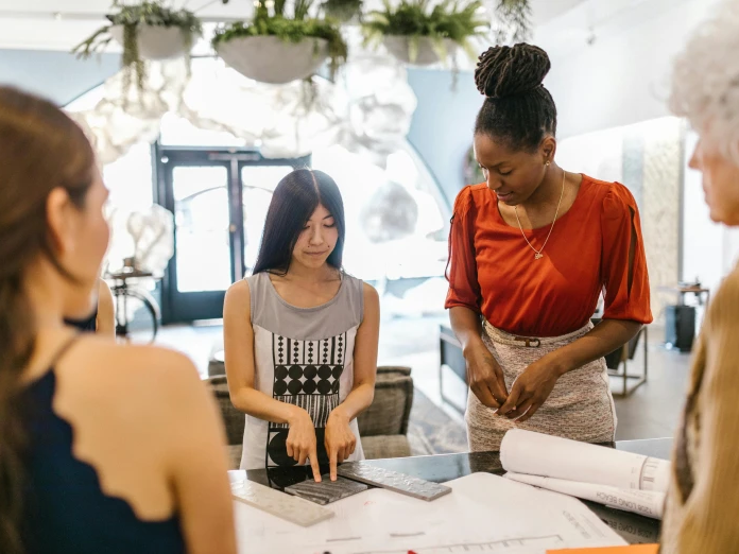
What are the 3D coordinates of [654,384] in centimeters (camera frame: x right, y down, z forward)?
(238, 90, 570)

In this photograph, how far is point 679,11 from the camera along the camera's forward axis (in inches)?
240

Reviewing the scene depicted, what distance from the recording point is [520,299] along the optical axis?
1.86 metres

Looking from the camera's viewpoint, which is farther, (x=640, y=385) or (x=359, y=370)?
(x=640, y=385)

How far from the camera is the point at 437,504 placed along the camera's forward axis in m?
1.33

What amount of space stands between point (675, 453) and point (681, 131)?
20.2 feet

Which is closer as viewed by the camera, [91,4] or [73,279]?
[73,279]

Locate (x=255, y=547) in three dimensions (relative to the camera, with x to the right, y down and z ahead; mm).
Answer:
(-194, 459, 1167)

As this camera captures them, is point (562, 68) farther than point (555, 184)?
Yes

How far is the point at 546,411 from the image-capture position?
184 cm

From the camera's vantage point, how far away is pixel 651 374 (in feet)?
19.7

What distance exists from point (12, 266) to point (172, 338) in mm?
8374

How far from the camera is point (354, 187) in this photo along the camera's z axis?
9.82 m

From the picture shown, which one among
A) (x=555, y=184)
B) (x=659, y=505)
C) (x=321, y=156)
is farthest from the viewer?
(x=321, y=156)

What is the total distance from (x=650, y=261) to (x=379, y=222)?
2819 mm

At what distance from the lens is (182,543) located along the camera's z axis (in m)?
0.68

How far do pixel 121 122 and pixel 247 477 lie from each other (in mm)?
3927

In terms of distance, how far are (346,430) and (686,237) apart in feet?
18.4

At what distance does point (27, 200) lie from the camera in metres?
0.60

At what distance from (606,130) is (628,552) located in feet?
23.0

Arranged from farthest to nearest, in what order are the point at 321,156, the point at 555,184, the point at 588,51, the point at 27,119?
the point at 321,156
the point at 588,51
the point at 555,184
the point at 27,119

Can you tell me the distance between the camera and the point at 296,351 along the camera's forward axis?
194 centimetres

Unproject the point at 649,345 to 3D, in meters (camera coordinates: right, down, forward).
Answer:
(2.80, 0.69, 6.83)
